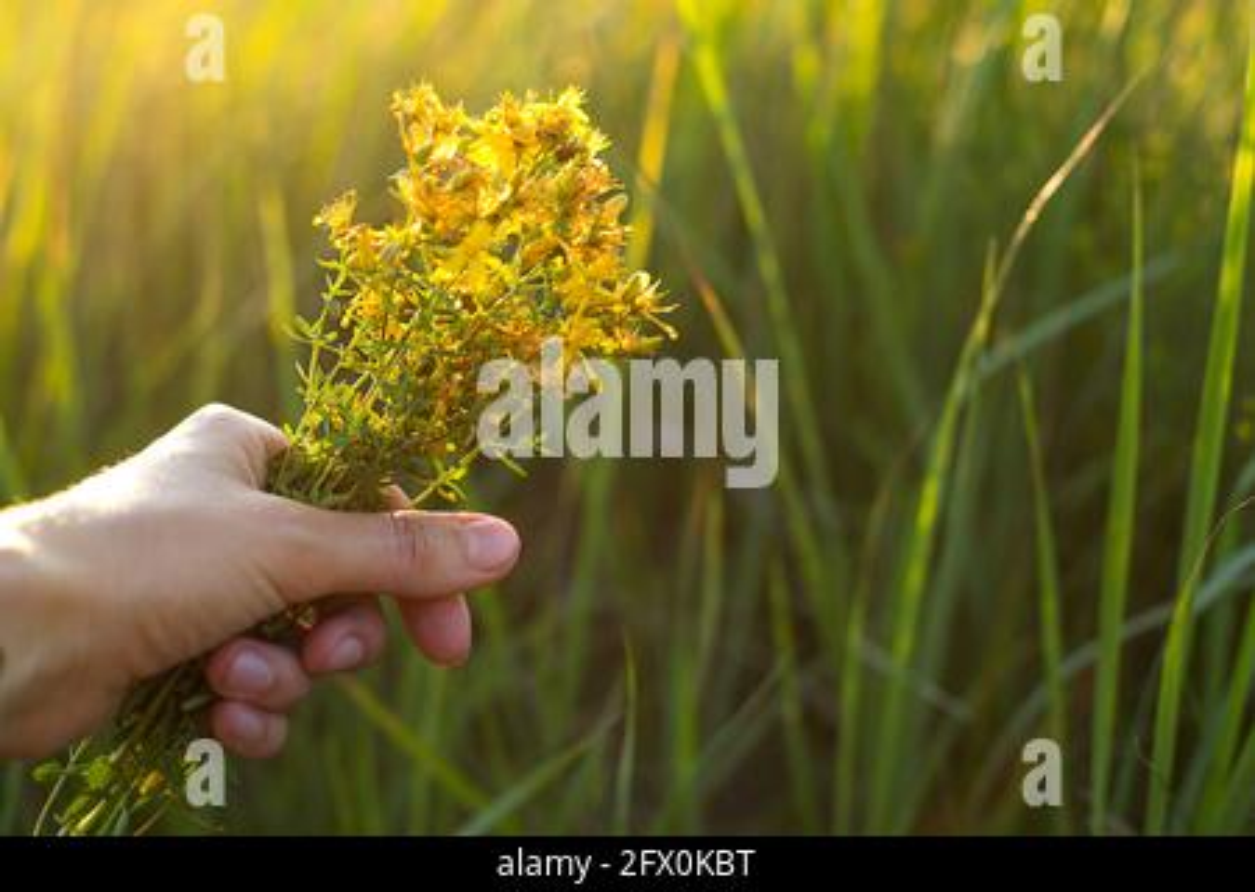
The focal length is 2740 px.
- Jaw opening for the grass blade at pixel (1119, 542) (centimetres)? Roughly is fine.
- 1 centimetre.
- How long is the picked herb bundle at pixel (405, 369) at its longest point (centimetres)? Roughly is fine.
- 28 centimetres.
